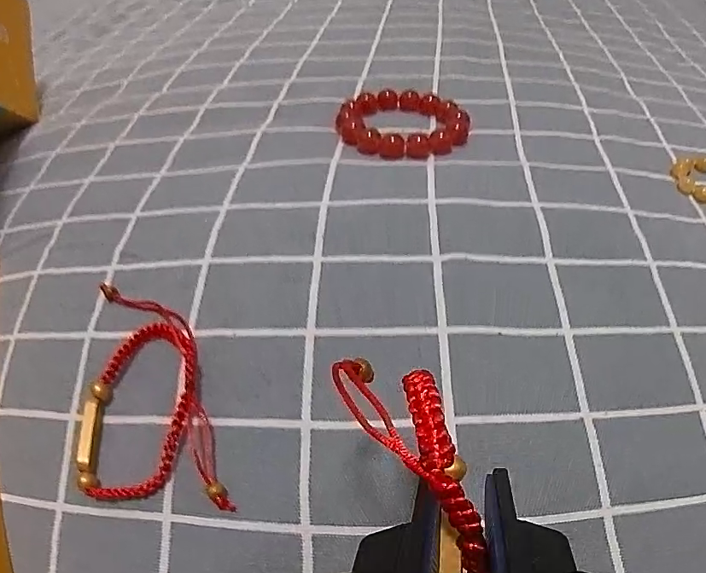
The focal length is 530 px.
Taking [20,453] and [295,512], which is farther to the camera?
[20,453]

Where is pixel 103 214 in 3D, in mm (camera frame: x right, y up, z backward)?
(-137, 43, -263)

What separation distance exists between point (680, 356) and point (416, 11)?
409mm

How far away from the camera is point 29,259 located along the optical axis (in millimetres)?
247

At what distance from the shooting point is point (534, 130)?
0.961 ft

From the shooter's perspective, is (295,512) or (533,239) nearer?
(295,512)

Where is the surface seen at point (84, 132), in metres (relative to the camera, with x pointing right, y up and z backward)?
(-0.196, 0.115, -0.333)

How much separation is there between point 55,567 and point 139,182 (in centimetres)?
20.2

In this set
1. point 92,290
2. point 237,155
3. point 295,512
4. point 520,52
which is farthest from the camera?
point 520,52

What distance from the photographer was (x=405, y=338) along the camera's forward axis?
0.20m

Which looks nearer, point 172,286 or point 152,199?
point 172,286

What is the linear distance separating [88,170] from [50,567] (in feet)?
0.75

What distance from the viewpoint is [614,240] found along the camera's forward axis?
226 millimetres

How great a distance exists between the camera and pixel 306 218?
24.4cm

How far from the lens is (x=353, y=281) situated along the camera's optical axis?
0.710 ft

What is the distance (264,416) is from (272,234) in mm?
90

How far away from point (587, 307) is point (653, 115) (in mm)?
207

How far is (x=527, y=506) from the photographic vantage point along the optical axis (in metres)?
0.15

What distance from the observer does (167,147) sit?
0.992 feet

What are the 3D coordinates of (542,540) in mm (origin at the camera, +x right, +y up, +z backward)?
(32, -44, -80)

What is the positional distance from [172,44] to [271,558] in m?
0.45

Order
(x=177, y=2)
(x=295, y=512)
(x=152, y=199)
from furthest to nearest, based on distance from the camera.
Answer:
(x=177, y=2) > (x=152, y=199) > (x=295, y=512)

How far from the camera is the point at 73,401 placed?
19.2cm
